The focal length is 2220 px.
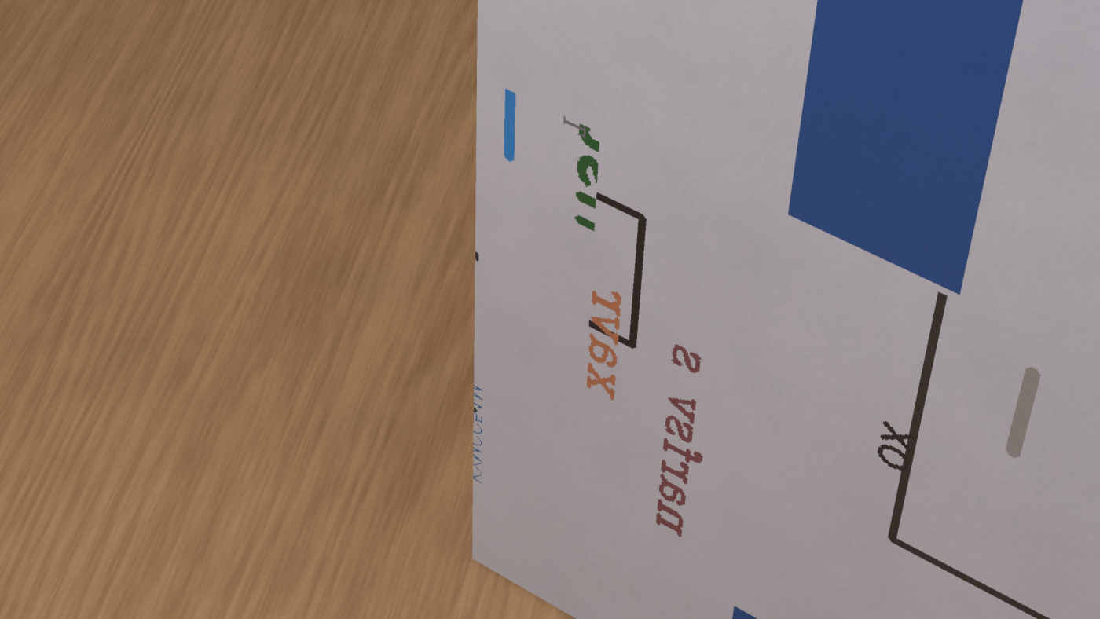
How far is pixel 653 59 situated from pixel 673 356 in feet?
0.193

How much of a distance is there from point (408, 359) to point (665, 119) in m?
0.159

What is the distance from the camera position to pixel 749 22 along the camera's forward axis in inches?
12.62

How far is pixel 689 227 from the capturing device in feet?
1.157

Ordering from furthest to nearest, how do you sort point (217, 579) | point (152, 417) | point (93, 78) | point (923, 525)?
point (93, 78)
point (152, 417)
point (217, 579)
point (923, 525)

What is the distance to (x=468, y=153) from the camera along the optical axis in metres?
0.540

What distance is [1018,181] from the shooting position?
0.307m

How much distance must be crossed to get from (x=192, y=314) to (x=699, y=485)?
0.154 meters

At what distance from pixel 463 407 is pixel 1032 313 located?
182mm

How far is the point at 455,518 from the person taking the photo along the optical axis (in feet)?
1.492

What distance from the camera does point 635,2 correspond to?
0.332 m

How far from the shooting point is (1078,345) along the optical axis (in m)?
0.318

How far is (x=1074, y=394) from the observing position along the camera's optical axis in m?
0.323

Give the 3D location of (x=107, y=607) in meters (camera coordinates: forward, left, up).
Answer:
(0.435, 0.087, -0.058)

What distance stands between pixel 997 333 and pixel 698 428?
69 mm

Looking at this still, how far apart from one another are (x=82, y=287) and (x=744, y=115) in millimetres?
218

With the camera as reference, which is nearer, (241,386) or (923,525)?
(923,525)

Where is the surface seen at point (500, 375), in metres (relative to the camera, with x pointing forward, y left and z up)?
(0.406, 0.009, -0.012)

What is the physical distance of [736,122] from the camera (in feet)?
1.093

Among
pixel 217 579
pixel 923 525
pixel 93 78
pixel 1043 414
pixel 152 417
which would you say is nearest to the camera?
pixel 1043 414

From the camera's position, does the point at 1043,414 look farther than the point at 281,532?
No

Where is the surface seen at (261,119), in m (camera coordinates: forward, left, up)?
(0.547, 0.071, 0.047)

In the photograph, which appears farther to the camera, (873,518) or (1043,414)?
(873,518)
